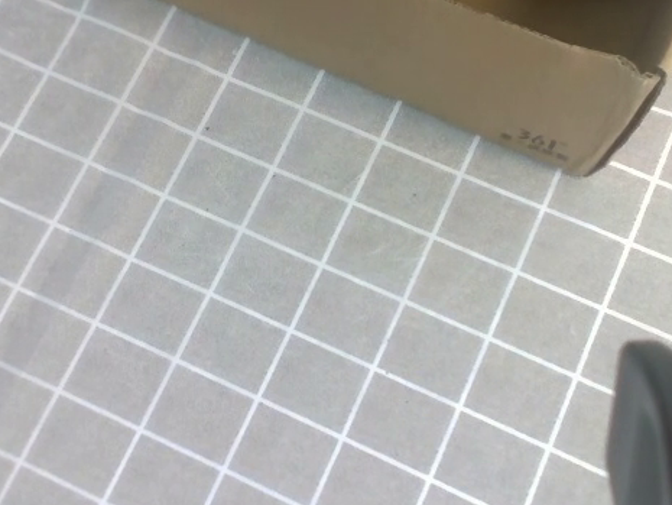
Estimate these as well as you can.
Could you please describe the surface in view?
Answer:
A grey surface with white grid lines
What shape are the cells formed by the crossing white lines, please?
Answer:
Roughly square
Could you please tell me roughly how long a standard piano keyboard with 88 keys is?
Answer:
A standard 88-key piano keyboard is roughly 1.2 metres, or about 4 feet, long.
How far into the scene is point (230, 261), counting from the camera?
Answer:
around 47.0 cm
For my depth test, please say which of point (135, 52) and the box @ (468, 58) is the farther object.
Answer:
point (135, 52)
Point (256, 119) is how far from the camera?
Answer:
around 49.1 cm
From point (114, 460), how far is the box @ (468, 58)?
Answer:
around 26.5 cm
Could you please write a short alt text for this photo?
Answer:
A brown cardboard box sits at the top of a grey surface with a white grid, with a dark grey blurry object at the right edge.
